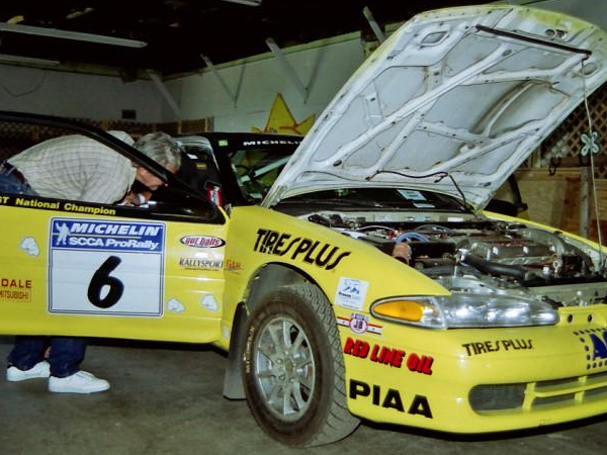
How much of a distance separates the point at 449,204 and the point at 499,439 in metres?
1.45

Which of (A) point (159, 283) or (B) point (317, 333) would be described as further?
(A) point (159, 283)

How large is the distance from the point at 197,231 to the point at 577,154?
20.8 ft

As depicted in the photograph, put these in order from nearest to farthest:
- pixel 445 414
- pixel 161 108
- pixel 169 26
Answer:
pixel 445 414 → pixel 169 26 → pixel 161 108

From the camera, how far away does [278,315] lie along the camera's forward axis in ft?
8.29

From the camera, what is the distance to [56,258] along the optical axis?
113 inches

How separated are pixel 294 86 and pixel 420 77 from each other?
8344mm

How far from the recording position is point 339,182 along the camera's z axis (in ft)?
10.5

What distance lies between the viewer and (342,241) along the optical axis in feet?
7.97

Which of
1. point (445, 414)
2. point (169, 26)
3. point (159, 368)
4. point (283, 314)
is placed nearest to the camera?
point (445, 414)

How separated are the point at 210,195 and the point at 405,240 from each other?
98cm

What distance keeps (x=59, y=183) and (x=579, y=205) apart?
6077 mm

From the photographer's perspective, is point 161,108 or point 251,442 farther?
point 161,108

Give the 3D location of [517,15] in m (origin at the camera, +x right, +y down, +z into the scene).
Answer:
(0.90, -0.89, 2.68)

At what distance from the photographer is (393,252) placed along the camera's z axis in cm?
256

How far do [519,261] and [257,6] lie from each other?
686 centimetres

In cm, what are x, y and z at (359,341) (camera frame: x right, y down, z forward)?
(20, 40, 222)

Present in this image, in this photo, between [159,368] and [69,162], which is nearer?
[69,162]

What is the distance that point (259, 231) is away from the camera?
2.73 m

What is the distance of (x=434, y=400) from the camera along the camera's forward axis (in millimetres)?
2050

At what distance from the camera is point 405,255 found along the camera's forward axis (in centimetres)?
254

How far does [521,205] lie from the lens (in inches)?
201

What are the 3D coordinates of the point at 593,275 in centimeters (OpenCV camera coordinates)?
(124, 21, 270)
